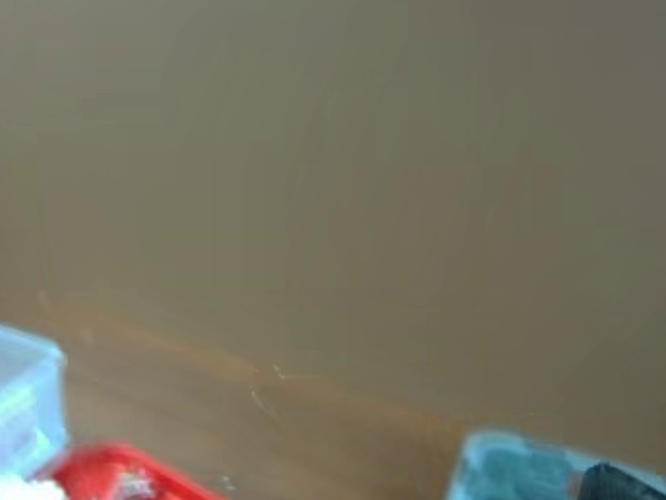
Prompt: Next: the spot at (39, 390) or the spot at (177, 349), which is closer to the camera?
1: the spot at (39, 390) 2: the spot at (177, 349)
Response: 1

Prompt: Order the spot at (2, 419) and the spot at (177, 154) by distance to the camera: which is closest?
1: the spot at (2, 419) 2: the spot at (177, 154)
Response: 1

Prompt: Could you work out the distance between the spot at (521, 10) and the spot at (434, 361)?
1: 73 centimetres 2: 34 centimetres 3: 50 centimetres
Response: 2

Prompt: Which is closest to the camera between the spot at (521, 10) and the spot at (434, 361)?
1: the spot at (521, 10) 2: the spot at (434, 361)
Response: 1

